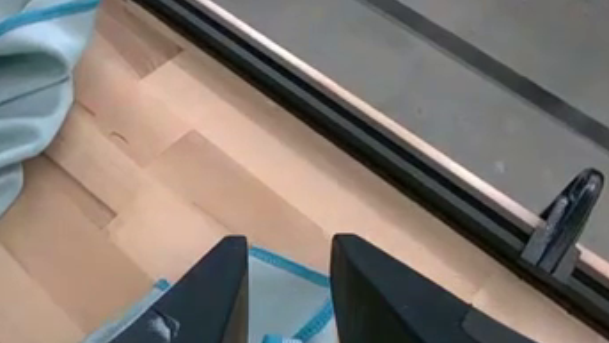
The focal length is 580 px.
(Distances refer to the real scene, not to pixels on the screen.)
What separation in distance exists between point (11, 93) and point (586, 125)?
5.242 feet

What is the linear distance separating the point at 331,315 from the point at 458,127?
4.471 ft

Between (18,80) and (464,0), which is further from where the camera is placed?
(464,0)

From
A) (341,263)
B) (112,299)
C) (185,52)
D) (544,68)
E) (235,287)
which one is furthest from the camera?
(544,68)

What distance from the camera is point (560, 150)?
5.130ft

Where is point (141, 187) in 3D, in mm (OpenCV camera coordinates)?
(-97, 9, 335)

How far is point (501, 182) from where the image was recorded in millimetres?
1477

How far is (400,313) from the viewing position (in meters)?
0.077

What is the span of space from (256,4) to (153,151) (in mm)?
1484

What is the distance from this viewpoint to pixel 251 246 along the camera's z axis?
323 mm

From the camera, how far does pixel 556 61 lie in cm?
176.3

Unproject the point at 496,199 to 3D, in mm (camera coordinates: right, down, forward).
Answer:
(110, 16, 348)

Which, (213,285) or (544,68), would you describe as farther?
(544,68)

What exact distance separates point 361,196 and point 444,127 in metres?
1.253

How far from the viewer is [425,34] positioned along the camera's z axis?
175.7 cm

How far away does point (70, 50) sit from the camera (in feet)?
1.109

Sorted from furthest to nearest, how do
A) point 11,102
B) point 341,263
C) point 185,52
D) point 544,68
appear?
1. point 544,68
2. point 185,52
3. point 11,102
4. point 341,263

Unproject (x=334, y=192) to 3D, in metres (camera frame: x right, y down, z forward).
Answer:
(0.017, 0.013, 0.351)

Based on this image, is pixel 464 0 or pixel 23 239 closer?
pixel 23 239

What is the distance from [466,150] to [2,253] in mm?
1349

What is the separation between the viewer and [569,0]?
76.07 inches

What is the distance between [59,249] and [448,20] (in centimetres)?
168.1

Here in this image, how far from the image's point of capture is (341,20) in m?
1.750
